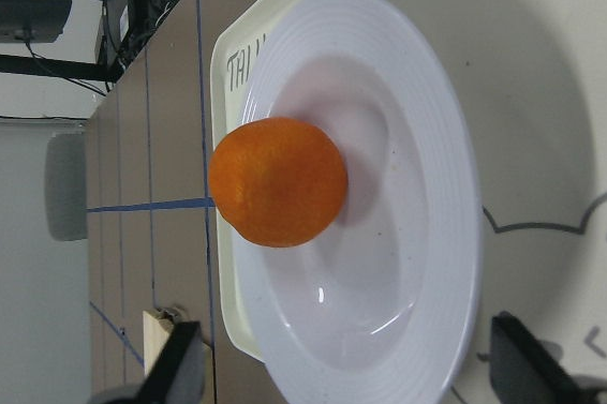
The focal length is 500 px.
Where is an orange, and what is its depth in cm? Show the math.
Pixel: (277, 169)
Opposite edges: (232, 133), (325, 226)
Apparent size = √((325 - 232)² + (226 - 133)²) = 132 px
Actual size ≈ 7.3 cm
Depth = focal length · actual size / apparent size = 500 · 7.3 / 132 = 27.7 cm
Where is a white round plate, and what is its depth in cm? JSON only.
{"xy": [360, 313], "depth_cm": 27.8}
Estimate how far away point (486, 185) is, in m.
0.207
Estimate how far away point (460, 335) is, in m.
0.179
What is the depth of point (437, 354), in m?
0.192
